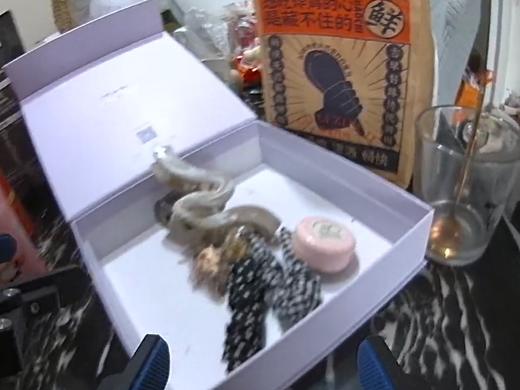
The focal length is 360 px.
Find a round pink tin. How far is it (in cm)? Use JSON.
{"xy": [325, 243], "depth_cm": 26.2}
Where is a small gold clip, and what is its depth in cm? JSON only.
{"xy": [213, 263], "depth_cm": 27.3}
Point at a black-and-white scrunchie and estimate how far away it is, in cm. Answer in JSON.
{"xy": [259, 297], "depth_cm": 25.4}
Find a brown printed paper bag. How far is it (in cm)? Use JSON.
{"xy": [338, 63], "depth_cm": 28.3}
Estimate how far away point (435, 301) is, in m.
0.25
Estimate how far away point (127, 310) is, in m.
0.29
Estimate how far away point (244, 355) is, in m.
0.23
